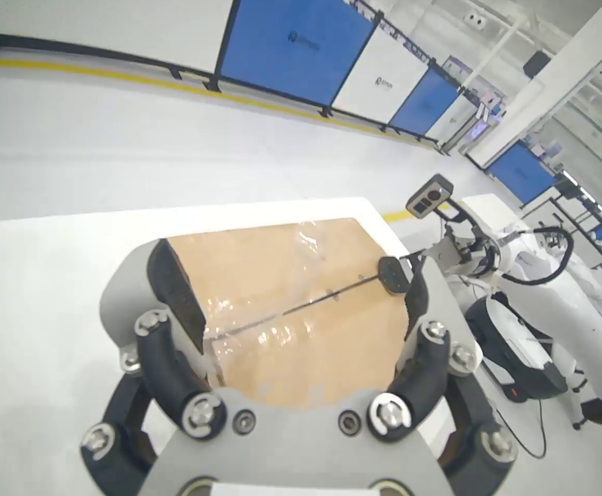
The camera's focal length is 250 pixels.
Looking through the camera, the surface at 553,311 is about 0.36 metres away.
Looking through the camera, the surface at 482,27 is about 4.14 metres away.
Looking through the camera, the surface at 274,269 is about 0.29 metres away.
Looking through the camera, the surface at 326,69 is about 2.68 metres away.
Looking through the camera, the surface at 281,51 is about 2.30 metres away.
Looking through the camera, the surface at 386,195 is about 2.67 metres away.
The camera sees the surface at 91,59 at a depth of 1.67 metres.
